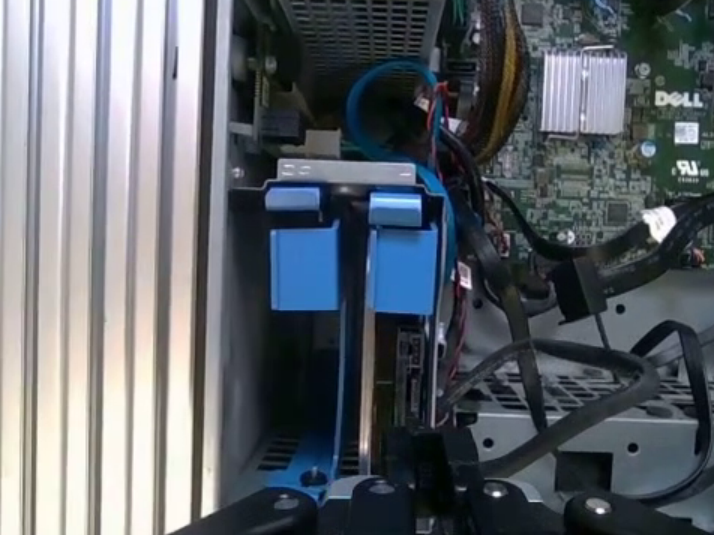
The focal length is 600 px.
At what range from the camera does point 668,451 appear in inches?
9.53

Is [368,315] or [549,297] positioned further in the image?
[549,297]

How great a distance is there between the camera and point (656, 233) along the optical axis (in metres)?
0.305

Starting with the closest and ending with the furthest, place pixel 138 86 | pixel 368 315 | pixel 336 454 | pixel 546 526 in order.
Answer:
pixel 546 526
pixel 368 315
pixel 336 454
pixel 138 86

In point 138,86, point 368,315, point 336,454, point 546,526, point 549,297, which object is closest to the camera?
point 546,526

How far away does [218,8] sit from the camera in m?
0.176

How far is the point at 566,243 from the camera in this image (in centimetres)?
31.8

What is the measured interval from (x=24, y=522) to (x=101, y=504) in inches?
1.90

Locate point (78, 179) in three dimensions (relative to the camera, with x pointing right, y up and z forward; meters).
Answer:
(-0.164, 0.052, 0.354)

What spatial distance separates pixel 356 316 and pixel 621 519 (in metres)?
0.120

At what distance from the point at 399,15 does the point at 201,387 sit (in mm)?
135

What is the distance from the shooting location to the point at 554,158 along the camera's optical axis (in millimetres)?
317

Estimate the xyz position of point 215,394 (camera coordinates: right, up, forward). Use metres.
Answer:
(-0.044, -0.039, 0.184)

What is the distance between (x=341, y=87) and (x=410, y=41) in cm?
6.6

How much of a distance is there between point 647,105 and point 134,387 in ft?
1.095

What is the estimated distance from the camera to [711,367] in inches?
12.93

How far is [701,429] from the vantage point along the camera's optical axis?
23.9 centimetres

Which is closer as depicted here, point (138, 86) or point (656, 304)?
point (656, 304)

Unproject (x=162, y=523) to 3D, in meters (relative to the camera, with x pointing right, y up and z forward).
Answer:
(-0.118, -0.155, 0.360)

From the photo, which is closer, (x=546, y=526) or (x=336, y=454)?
(x=546, y=526)

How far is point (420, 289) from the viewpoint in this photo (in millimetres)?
188

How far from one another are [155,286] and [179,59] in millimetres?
134

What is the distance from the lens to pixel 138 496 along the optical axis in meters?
0.360
